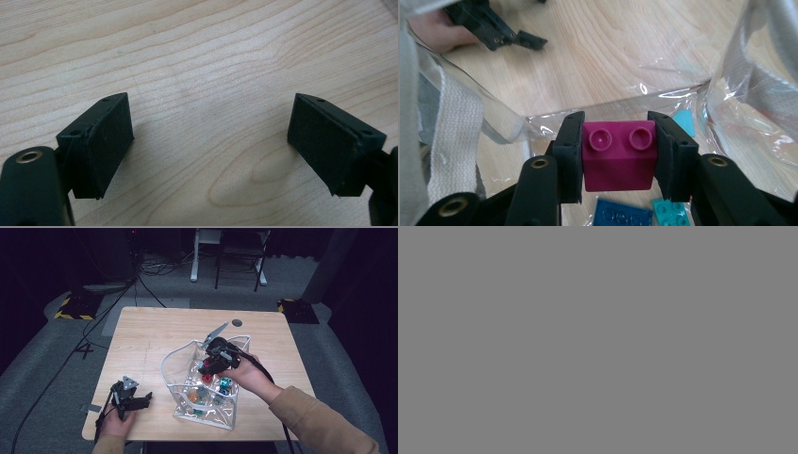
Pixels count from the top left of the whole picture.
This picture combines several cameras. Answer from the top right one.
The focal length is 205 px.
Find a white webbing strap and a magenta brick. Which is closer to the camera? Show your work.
White webbing strap: at (450, 141), depth ≈ 12.7 cm
Magenta brick: at (618, 157), depth ≈ 8.7 cm
Comparison: 8.7 < 12.7
Answer: magenta brick
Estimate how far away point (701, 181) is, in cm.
6.9
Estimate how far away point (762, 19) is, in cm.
8.0
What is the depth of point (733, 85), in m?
0.117
